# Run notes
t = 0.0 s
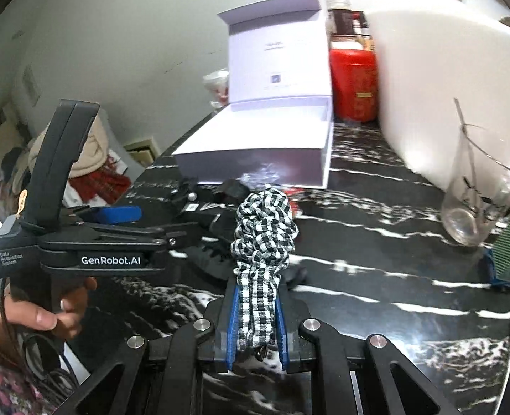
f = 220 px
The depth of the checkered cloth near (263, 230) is 127 millimeters.
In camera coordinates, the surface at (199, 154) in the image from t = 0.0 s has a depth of 310 millimeters.
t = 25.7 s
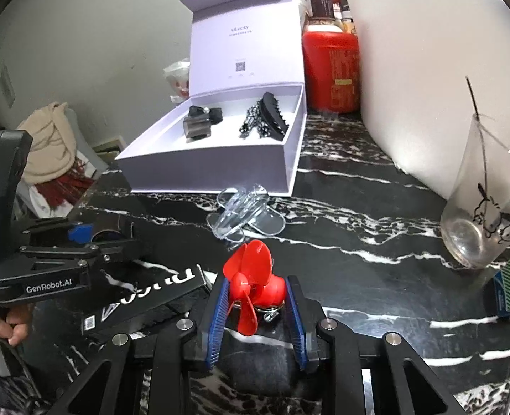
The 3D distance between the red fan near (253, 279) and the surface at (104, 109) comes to 1053 millimeters.
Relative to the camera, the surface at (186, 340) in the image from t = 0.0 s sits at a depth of 66 millimeters.
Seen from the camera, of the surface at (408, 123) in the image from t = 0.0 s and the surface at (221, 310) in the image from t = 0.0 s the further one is the surface at (408, 123) in the image from t = 0.0 s.
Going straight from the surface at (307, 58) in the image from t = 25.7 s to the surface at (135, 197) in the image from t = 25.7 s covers 352 millimeters.
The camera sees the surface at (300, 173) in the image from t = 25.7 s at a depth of 241 millimeters.
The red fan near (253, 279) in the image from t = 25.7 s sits 103 millimeters from the camera.
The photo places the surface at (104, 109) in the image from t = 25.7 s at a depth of 745 millimeters.
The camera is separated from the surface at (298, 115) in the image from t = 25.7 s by 249 millimeters.
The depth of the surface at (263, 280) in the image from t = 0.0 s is 111 millimeters.
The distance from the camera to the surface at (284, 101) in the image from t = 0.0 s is 425 millimeters.
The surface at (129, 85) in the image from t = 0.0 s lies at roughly 743 millimeters from the camera.
